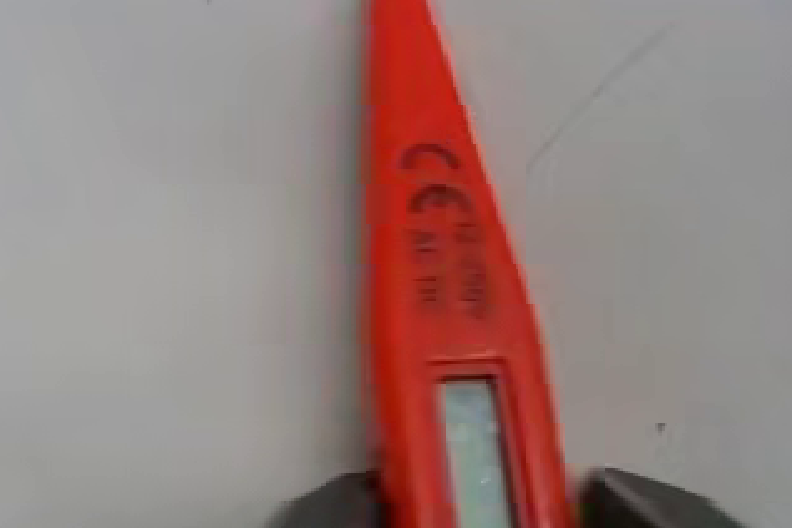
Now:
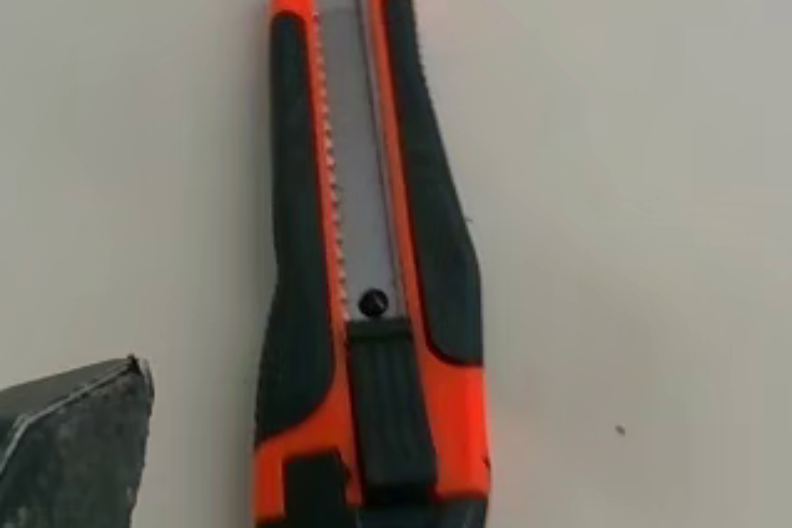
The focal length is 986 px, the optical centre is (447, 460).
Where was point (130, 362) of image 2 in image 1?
on the gripper
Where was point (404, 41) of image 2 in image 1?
out of view
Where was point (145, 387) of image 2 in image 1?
on the gripper
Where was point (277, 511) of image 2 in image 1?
out of view
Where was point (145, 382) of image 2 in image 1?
on the gripper
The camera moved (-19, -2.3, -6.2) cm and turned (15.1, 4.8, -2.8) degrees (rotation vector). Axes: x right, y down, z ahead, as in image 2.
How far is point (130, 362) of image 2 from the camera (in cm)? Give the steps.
Same point in image 1: it moves with the camera, so can't triangulate
Depth by eye ~ 9.4 cm
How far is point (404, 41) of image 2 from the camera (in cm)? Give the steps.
Same point in image 1: out of view, so can't triangulate
Depth by eye ~ 20.9 cm
